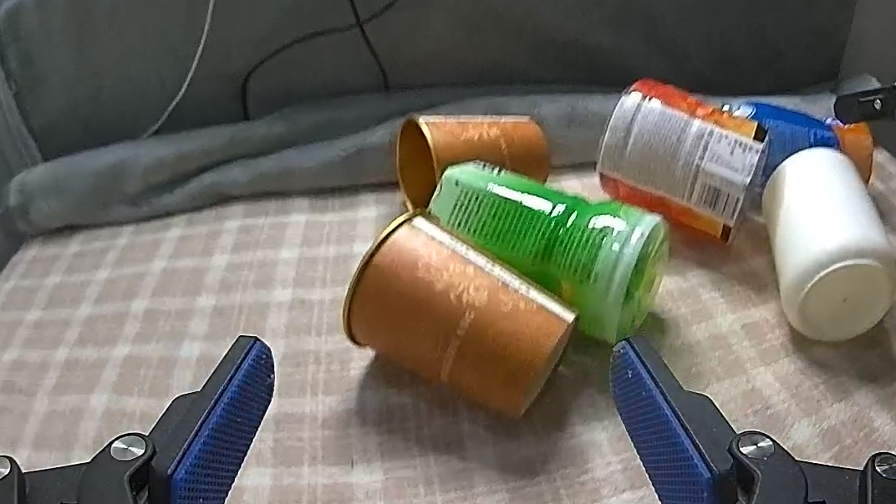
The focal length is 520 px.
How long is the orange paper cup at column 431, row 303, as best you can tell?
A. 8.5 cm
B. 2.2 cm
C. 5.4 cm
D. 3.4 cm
A
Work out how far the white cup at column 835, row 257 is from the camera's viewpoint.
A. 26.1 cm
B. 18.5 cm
B
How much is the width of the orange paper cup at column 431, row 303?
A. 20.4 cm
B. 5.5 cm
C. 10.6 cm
B
